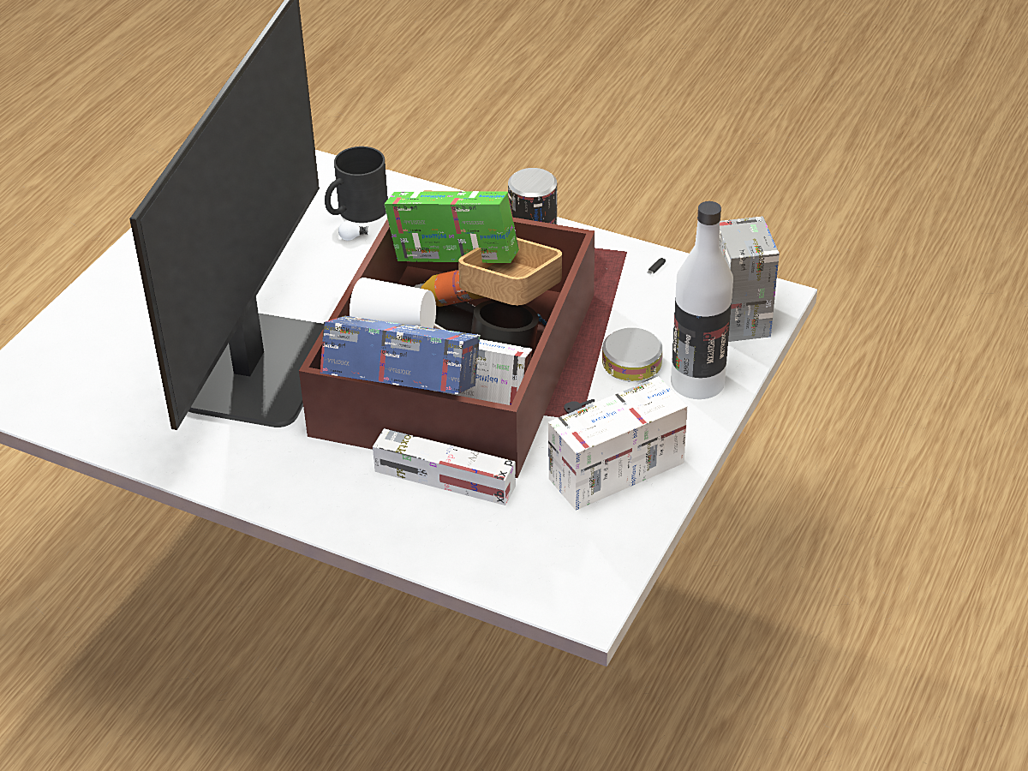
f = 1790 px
### Report the depth value at the monitor at (233, 240). Use feet. No need to be exact.
8 ft

### Report the depth value at the box at (451, 225). Use feet. No need to be exact.
8 ft

### Report the depth value at point (657, 241). Use feet. No need to be exact.
12 ft

